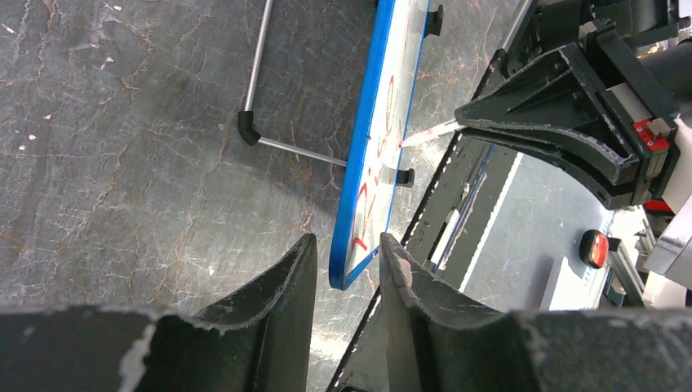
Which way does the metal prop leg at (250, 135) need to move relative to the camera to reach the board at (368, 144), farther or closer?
Closer.

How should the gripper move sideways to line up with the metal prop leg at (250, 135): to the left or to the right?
Left.

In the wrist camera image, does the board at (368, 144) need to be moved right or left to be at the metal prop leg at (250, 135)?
Left.

